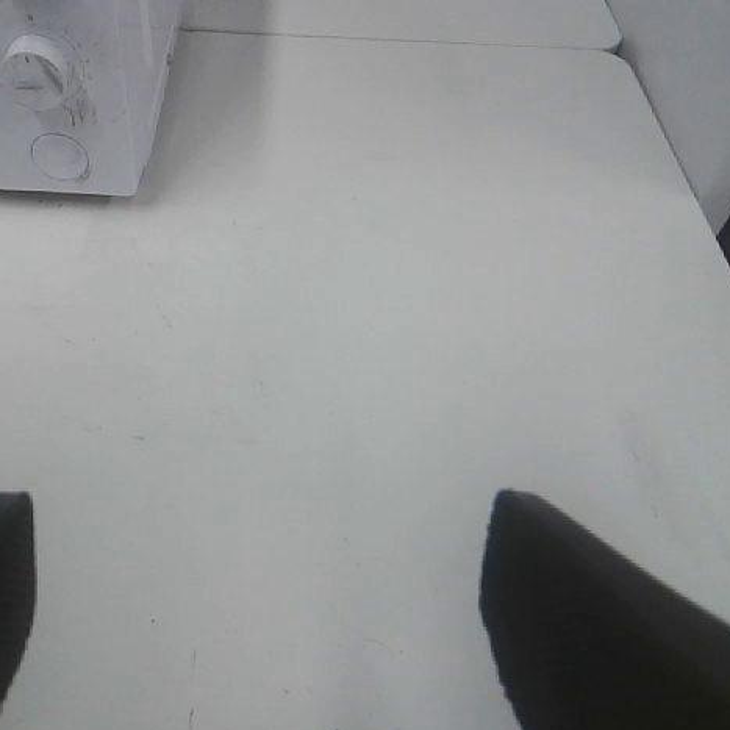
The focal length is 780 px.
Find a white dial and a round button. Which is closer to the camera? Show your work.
White dial: pixel (41, 74), depth ≈ 43.1 cm
Round button: pixel (60, 155), depth ≈ 49.4 cm
Comparison: 43.1 < 49.4
Answer: white dial
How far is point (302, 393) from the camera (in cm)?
44.0
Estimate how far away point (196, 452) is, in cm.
41.4
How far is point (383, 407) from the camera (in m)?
0.436
